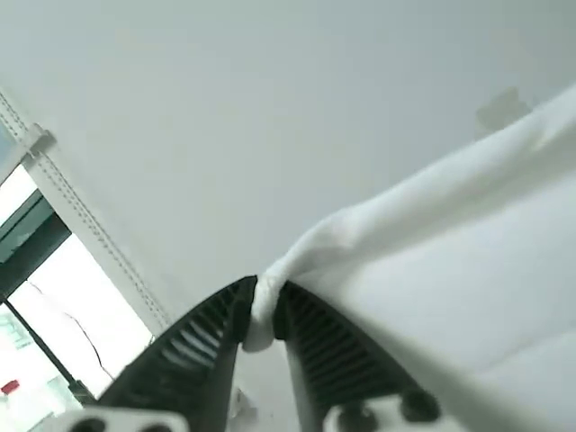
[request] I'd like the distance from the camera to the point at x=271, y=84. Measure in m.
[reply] 0.514 m
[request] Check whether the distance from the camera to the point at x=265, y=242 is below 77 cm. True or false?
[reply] True
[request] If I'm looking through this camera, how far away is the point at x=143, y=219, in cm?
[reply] 58.1 cm
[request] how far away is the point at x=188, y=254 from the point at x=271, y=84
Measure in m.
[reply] 0.258 m
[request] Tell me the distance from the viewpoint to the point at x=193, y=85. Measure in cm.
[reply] 53.7 cm
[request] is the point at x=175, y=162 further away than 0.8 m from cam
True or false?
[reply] False
